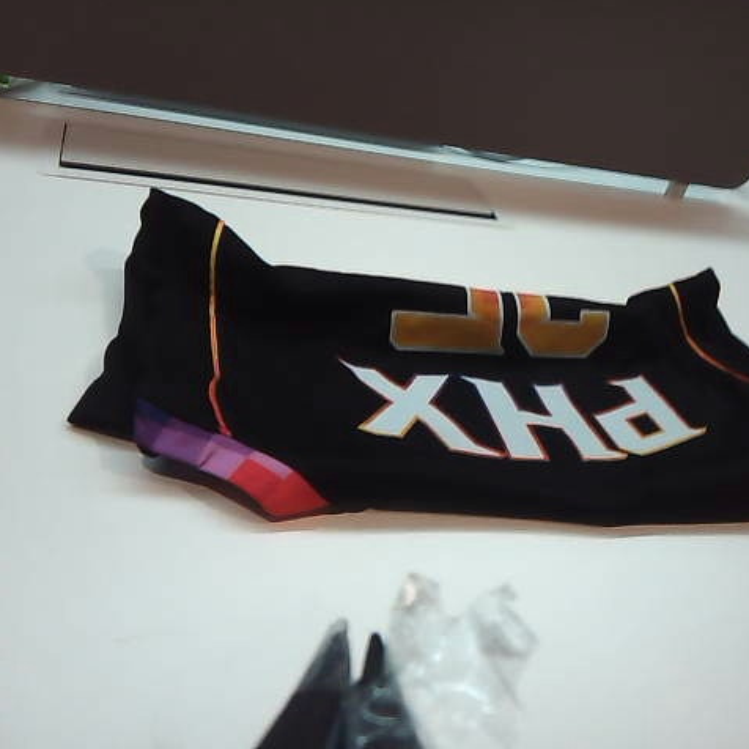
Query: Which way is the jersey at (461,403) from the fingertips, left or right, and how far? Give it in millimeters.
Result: To be in line with the jersey at (461,403), the fingertips should slide 26mm right.
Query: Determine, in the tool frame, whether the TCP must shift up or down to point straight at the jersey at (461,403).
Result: In the gripper's own frame, pointing straight at the jersey at (461,403) requires the gripper to move down.
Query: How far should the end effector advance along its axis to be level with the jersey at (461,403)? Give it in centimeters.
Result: The gripper's remaining advance to be level with the jersey at (461,403) is 27.4cm.
